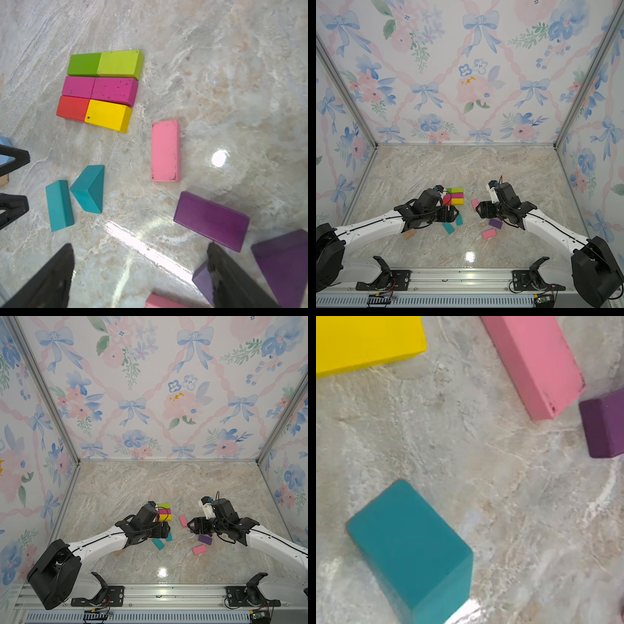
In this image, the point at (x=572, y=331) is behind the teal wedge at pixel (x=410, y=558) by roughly 7 cm.
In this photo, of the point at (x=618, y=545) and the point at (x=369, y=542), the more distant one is the point at (x=618, y=545).
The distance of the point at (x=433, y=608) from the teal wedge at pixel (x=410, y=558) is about 2 cm.
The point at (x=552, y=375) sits 20 cm from the camera.
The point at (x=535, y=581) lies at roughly 21 cm from the camera.
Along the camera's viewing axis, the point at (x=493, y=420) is 20 cm out.
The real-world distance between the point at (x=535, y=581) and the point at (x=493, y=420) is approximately 7 cm.
